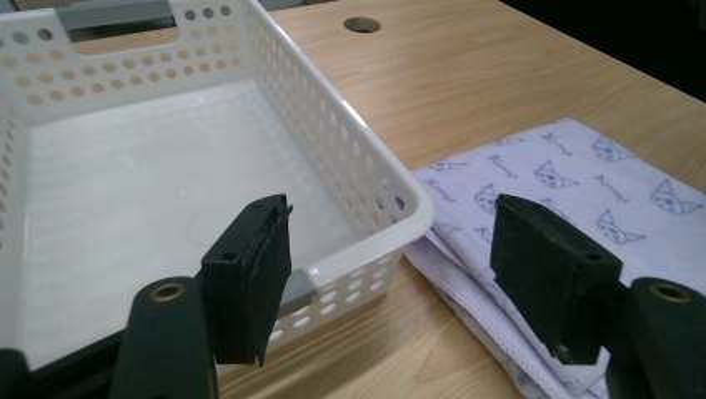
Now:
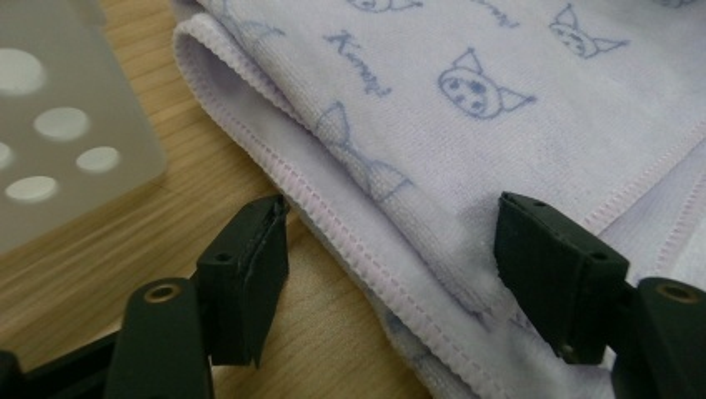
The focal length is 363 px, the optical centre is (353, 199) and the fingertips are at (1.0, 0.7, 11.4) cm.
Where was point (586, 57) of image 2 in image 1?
[620, 243]
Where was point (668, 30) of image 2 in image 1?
[673, 230]
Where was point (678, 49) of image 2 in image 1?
[679, 243]
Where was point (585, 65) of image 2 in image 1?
[619, 248]
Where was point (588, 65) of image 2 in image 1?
[621, 249]
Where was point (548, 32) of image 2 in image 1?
[595, 227]
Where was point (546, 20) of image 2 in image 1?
[593, 219]
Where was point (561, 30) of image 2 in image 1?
[603, 226]
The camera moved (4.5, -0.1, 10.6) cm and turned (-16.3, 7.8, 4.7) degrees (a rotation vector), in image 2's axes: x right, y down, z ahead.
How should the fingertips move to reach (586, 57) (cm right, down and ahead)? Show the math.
Match in image 1: (620, 243)
Lens distortion: small
With the camera's turn undone = (620, 243) rotated by (16.3, -7.8, -4.7) degrees = (552, 121)
Disparity in y = 121 − 57 = 64 px
Pixels from centre = 121 − 199 = -78 px
Depth = (focal length × move down − pixels from centre × move ahead) / disparity = (363 × (-0.1) − (-78) × 10.6) / 64 = (-36.3 − (-826.8)) / 64 = 790.5 / 64 = 12.4 cm
Right of the camera = (x − centre x) × depth / focal length = (586 − 353) × 12.4 / 363 = 8.0 cm
Down from the camera = (y − centre y) × depth / focal length = (57 − 199) × 12.4 / 363 = -4.9 cm
From the fingertips = (right, down, depth) − fingertips = (8.0, -4.9, 12.4) − (1.0, 0.7, 11.4) = (7.0, -5.6, 1.0) cm
Between the fingers? no
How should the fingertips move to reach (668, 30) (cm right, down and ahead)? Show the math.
Match in image 1: (673, 230)
Lens distortion: small
With the camera's turn undone = (673, 230) rotated by (16.3, -7.8, -4.7) degrees = (598, 105)
Disparity in y = 105 − 30 = 75 px
Pixels from centre = 105 − 199 = -94 px
Depth = (focal length × move down − pixels from centre × move ahead) / disparity = (363 × (-0.1) − (-94) × 10.6) / 75 = (-36.3 − (-996.4)) / 75 = 960.1 / 75 = 12.8 cm
Right of the camera = (x − centre x) × depth / focal length = (668 − 353) × 12.8 / 363 = 11.1 cm
Down from the camera = (y − centre y) × depth / focal length = (30 − 199) × 12.8 / 363 = -6.0 cm
From the fingertips = (right, down, depth) − fingertips = (11.1, -6.0, 12.8) − (1.0, 0.7, 11.4) = (10.1, -6.7, 1.4) cm
Between the fingers? no
